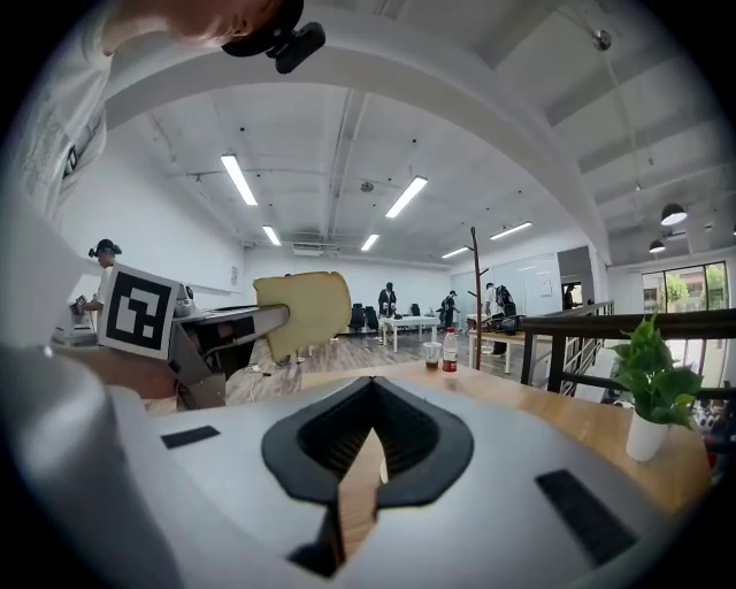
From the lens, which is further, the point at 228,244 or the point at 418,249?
the point at 418,249

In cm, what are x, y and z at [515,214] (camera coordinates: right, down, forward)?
(447.6, -244.4, 419.7)

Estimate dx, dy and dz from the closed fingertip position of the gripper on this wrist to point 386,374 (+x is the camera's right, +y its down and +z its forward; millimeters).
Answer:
(84, 345, 699)

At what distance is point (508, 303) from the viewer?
2.869m

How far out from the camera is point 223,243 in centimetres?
404.5

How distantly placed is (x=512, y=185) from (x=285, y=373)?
614.9 centimetres

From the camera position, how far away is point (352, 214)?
4611mm

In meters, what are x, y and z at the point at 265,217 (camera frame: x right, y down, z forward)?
(-2.890, -2.055, 4.096)

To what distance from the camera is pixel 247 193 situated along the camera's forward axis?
2276 millimetres

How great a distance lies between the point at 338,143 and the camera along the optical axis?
209.1 cm

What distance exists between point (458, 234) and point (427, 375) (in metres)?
6.359

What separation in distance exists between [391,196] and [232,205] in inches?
151.08

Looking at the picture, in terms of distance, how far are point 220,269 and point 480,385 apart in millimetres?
5923

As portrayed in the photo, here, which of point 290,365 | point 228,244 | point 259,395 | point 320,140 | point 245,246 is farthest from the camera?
point 245,246

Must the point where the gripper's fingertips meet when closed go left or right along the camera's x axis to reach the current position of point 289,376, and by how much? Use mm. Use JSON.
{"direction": "left", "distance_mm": 1302}

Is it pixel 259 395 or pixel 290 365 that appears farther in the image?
pixel 290 365

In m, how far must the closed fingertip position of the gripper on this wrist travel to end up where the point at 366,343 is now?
5.123

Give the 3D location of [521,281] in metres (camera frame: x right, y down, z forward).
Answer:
(4.662, -0.376, 4.408)

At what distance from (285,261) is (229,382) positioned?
15.037 ft

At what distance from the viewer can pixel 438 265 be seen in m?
6.603

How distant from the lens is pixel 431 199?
3.927 meters

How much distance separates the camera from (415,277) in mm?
6495

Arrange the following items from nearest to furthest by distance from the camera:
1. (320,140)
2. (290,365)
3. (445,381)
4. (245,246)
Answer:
(445,381) → (320,140) → (290,365) → (245,246)

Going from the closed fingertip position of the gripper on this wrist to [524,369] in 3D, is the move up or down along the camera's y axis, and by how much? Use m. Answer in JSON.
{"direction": "down", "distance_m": 0.314}

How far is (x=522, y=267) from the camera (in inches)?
171.99

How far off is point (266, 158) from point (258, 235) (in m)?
3.360

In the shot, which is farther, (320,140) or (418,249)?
(418,249)
